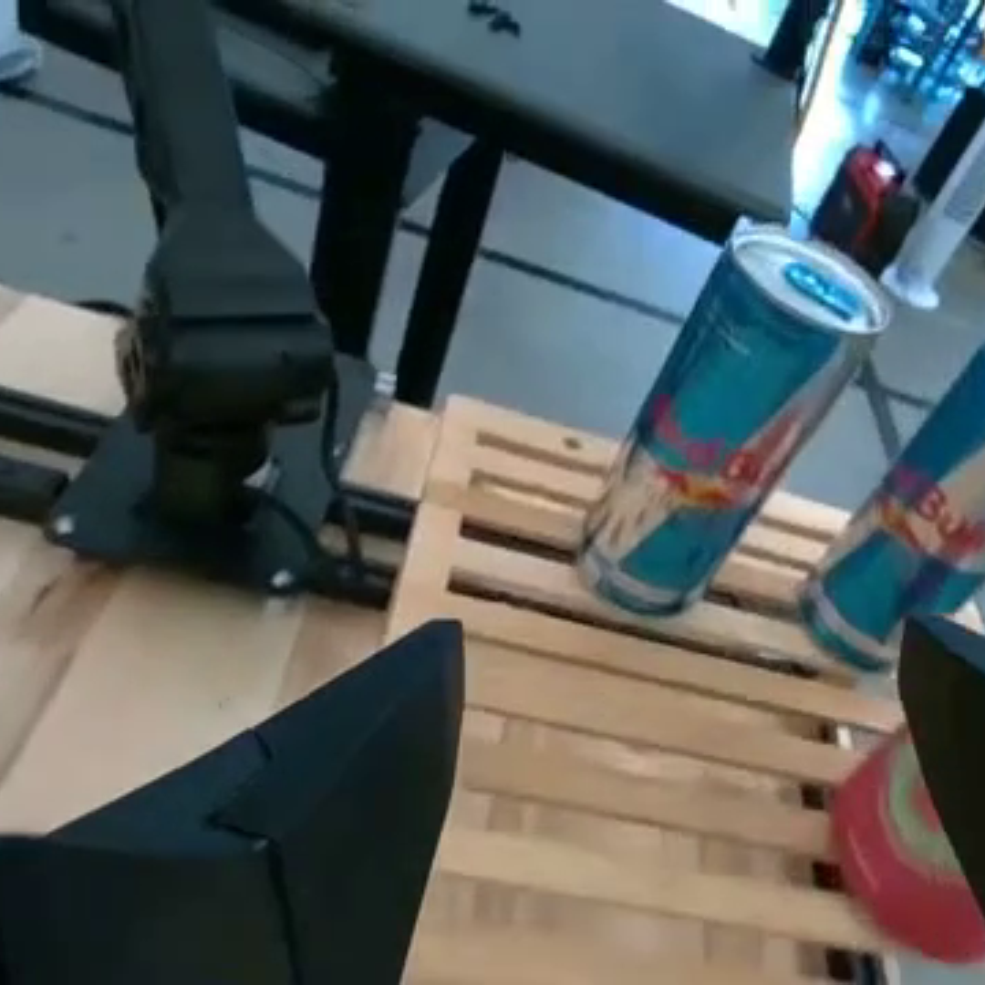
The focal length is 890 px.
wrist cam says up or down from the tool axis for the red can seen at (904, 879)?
Down
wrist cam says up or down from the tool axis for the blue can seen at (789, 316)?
Up
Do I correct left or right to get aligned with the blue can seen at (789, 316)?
Right
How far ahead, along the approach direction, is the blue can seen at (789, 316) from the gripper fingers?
Approx. 14.9 centimeters
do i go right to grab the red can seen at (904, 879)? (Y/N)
Y
